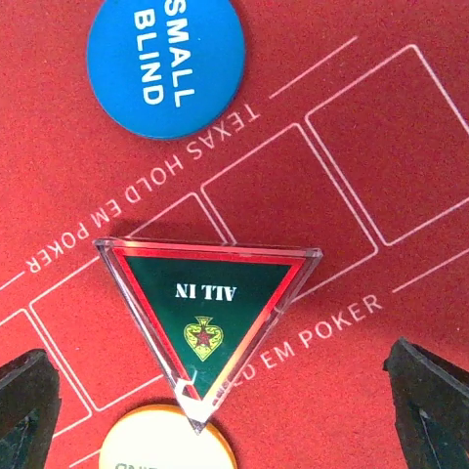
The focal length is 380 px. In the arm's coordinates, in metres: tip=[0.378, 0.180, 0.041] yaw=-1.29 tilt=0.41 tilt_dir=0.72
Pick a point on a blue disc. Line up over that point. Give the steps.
Blue disc: at (166, 59)
Where the gripper would land: (236, 335)
Error right in the picture ≈ -0.020 m
Error up in the picture ≈ 0.084 m
Picture right, in the arm's axes = (cos(yaw), sin(yaw)) = (cos(-1.29), sin(-1.29)) = (0.277, -0.961)
Picture up, in the arm's axes = (-sin(yaw), cos(yaw)) = (0.961, 0.277)
Move = error right * picture right + error up * picture up = -0.020 * (0.277, -0.961) + 0.084 * (0.961, 0.277) = (0.075, 0.042) m
Target = tip + move = (0.378, 0.180) + (0.075, 0.042) = (0.453, 0.222) m
Distance to move = sqrt(0.075^2 + 0.042^2) = 0.086 m
Already lined up (within 0.02 m)? 0.086 >= 0.02, so no
